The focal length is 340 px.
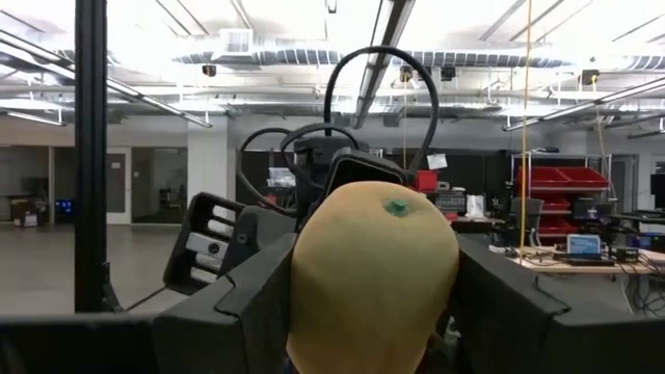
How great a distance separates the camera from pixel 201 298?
0.208ft

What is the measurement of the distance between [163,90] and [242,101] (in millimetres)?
1112

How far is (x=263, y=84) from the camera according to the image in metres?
4.874

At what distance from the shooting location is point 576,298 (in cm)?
6.3

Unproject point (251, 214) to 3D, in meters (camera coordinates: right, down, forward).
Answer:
(-0.043, 0.014, 0.176)

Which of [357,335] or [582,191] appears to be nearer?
[357,335]

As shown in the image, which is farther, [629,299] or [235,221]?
[629,299]

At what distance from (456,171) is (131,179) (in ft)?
17.379

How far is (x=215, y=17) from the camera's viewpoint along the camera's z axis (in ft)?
11.829

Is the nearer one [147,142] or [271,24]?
[271,24]

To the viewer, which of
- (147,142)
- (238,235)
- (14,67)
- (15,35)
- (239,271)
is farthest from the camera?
(147,142)

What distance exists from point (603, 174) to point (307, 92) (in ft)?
15.165

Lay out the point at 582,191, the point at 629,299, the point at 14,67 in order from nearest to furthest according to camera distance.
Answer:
the point at 629,299, the point at 14,67, the point at 582,191

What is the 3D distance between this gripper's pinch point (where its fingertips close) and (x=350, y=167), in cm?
10.4

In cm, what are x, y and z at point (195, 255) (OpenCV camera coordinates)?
(-7.4, 3.6, 17.8)

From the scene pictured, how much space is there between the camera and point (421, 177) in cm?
220.0

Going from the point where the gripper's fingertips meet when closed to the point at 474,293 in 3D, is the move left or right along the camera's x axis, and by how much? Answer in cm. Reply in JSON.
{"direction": "right", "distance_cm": 2.4}

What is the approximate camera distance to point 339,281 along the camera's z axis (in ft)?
0.266

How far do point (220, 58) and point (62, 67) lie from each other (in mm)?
1739

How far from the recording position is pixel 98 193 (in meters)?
0.542

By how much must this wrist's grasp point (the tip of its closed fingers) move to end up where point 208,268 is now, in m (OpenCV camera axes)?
(-0.079, 0.025, 0.071)

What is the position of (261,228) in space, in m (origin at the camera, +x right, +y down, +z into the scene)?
(-0.038, 0.021, 0.173)

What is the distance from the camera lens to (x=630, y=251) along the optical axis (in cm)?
224.2

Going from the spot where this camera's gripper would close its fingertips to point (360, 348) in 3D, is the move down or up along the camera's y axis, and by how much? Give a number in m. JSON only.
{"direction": "down", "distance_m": 0.021}

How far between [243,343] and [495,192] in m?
5.347

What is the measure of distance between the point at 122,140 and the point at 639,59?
24.318 feet

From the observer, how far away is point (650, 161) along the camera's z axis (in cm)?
510.6
